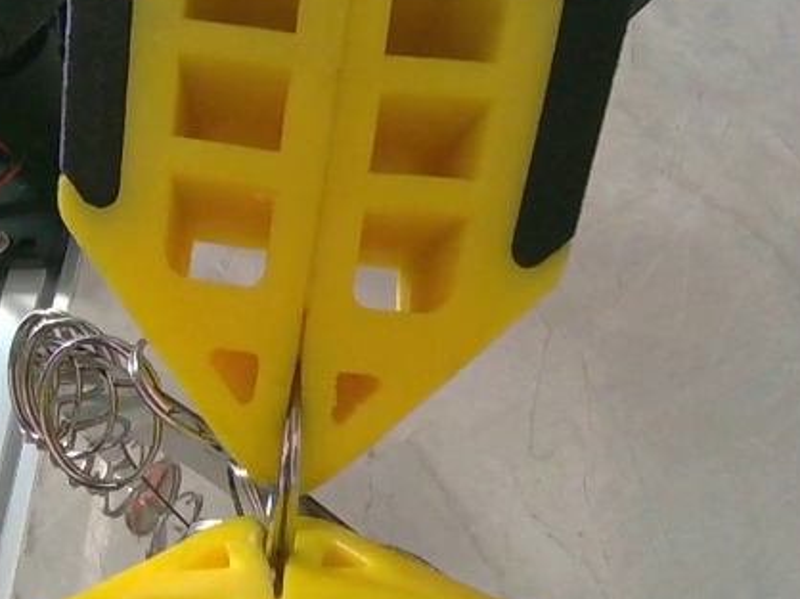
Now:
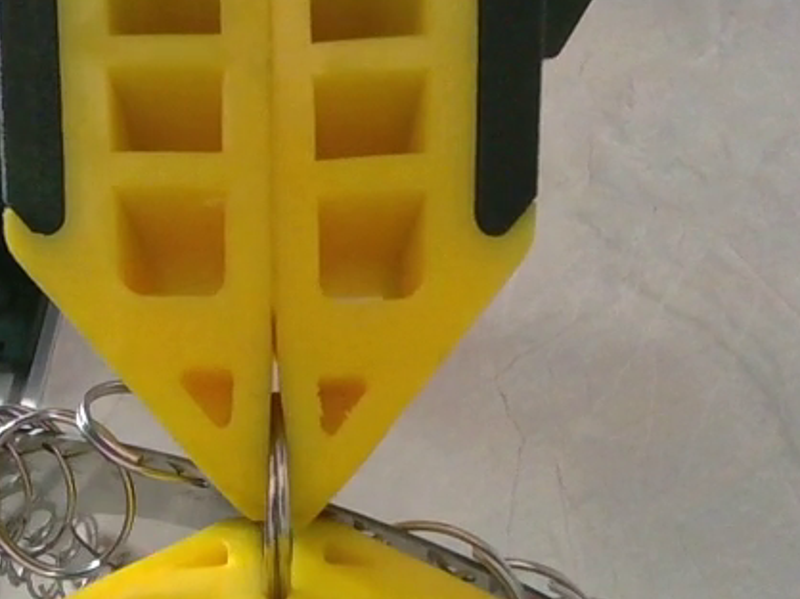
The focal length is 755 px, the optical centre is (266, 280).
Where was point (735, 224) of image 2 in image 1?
[784, 112]
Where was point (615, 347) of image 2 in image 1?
[648, 239]
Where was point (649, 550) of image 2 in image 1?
[671, 438]
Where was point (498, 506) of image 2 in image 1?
[522, 395]
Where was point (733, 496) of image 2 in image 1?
[760, 387]
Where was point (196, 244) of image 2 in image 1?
moved
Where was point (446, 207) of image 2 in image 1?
moved
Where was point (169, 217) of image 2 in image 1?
moved
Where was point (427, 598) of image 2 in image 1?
on the gripper
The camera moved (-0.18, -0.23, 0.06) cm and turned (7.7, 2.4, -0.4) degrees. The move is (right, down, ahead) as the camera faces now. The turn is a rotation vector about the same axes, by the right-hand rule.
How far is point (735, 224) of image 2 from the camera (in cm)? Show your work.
In image 1: (784, 112)
Lens distortion: small
Corrected for the turn = (784, 112) rotated by (-7.7, -2.4, 0.4) degrees = (730, 222)
Shift in x = 730 - 735 = -5 px, too small to triangulate
Depth ≈ 41.6 cm
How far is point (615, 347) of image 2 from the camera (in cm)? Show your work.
In image 1: (648, 239)
Lens distortion: small
Corrected for the turn = (648, 239) rotated by (-7.7, -2.4, 0.4) degrees = (610, 343)
Shift in x = 610 - 615 = -5 px, too small to triangulate
Depth ≈ 37.3 cm
